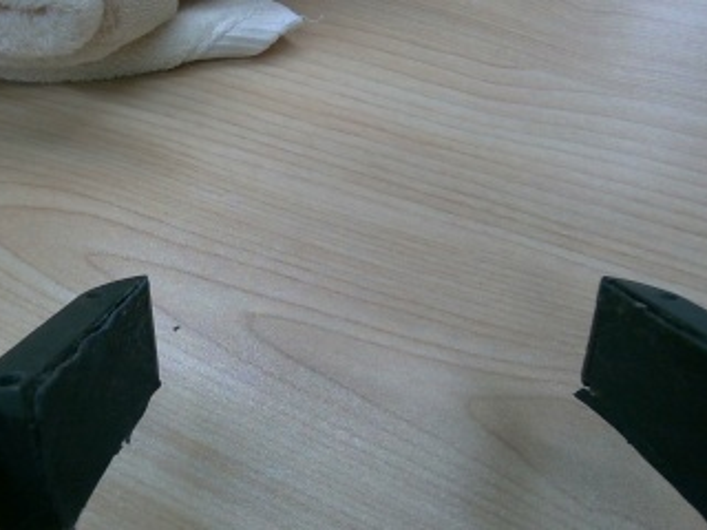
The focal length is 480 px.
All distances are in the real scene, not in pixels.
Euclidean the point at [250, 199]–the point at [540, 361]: 91 mm
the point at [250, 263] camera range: 132 mm
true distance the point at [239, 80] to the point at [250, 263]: 76 mm
